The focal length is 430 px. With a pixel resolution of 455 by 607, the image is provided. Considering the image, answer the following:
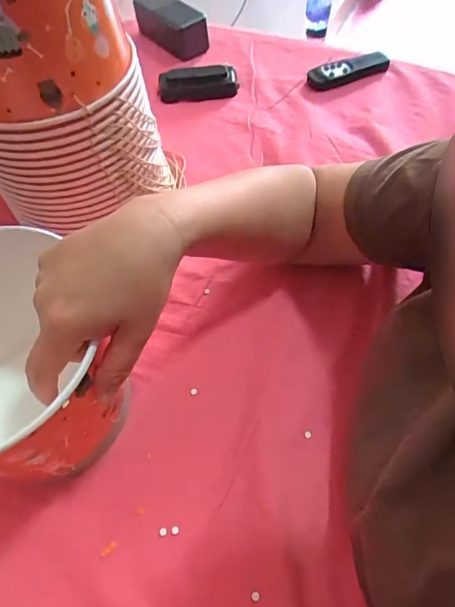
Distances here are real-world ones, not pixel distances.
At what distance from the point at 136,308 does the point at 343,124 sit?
1.394 feet

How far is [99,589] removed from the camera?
298 millimetres

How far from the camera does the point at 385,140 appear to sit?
1.742 ft

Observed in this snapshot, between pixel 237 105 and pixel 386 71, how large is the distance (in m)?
0.22

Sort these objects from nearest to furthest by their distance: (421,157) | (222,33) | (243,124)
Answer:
(421,157) < (243,124) < (222,33)

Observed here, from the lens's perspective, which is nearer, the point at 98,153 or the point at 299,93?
the point at 98,153

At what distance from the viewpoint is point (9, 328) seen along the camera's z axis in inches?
14.32

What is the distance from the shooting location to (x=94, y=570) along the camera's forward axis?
0.30 meters

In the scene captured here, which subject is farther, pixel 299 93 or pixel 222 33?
pixel 222 33

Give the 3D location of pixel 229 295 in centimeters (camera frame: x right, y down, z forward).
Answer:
(0.2, -0.8, 42.3)

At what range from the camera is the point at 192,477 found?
340 millimetres

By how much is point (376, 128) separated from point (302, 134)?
91mm

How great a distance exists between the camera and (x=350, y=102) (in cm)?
57.5

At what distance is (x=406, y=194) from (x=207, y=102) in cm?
37.9

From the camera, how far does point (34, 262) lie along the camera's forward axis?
1.143 ft

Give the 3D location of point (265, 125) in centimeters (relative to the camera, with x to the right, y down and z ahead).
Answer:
(4.9, -22.8, 55.4)

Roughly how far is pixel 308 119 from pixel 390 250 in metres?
0.29

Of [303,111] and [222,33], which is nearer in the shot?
[303,111]

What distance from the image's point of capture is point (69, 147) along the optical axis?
0.34 m

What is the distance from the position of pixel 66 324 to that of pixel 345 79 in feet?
1.82

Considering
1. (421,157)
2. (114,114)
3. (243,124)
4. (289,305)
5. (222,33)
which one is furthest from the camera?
(222,33)

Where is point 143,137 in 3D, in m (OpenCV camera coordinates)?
(-0.076, -0.150, 0.390)

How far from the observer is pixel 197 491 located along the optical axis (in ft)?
1.10
